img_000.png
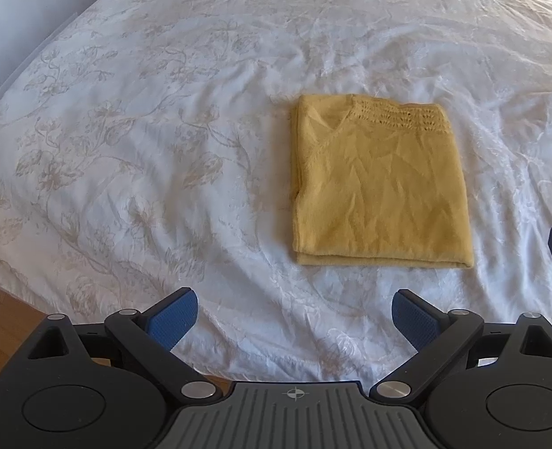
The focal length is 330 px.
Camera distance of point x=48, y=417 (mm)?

46 mm.

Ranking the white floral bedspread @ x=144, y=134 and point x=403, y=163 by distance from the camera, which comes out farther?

The white floral bedspread @ x=144, y=134.

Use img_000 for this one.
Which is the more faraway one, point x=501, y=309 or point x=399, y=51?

Point x=399, y=51.

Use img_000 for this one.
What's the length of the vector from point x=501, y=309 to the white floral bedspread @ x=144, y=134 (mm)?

517 mm.

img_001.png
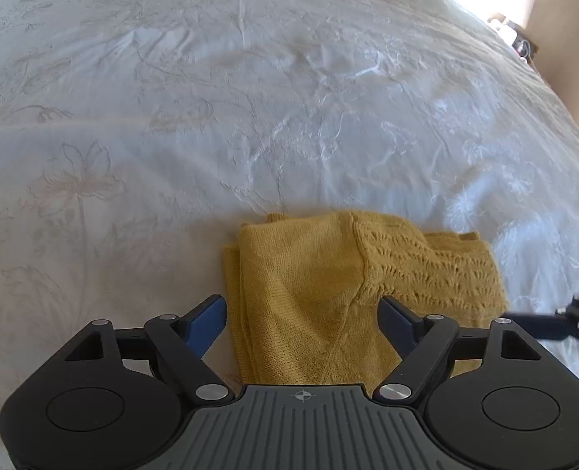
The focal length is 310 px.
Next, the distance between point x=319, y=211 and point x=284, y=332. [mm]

91 mm.

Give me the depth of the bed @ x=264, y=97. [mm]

259 mm.

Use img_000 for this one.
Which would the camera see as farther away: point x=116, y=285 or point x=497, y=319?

Point x=116, y=285.

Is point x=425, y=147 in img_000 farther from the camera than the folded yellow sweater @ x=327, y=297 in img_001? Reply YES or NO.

YES.

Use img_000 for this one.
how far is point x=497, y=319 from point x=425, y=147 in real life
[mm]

219 mm.

